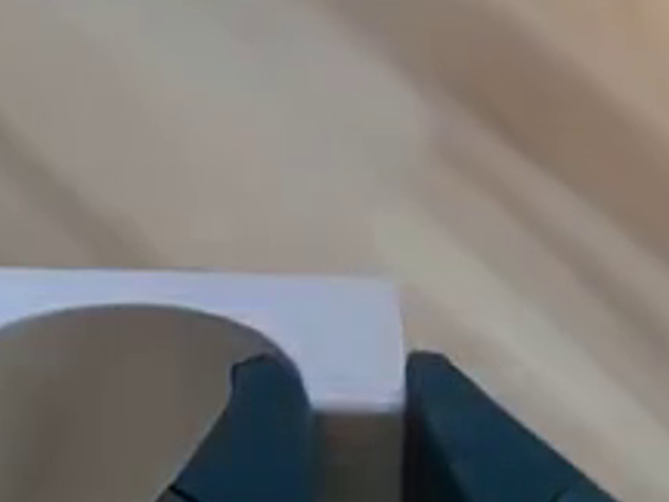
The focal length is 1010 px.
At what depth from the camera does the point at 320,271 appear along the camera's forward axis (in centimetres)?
22.6

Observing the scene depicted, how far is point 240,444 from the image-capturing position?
8.3 centimetres

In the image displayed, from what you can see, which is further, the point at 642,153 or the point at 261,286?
the point at 642,153

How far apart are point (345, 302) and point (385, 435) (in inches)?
1.35

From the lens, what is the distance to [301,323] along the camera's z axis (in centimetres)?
11.2

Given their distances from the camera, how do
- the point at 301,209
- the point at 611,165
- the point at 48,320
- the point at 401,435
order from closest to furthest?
the point at 401,435 < the point at 48,320 < the point at 301,209 < the point at 611,165

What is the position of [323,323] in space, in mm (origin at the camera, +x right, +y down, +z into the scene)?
(-1, 8, 113)

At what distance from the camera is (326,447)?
9.4 centimetres

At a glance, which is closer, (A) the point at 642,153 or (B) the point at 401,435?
(B) the point at 401,435

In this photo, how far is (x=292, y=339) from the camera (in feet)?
0.353

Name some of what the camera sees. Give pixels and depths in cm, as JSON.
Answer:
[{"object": "tan arch block", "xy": [119, 432], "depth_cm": 12.0}]

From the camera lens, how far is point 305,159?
236mm

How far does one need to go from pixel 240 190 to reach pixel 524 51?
88mm

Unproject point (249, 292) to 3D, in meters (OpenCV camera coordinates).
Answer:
(-0.010, 0.005, 0.117)

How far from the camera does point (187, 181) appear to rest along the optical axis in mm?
226

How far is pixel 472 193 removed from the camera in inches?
9.66

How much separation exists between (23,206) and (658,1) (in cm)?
18.3

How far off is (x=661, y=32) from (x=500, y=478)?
23.1 cm
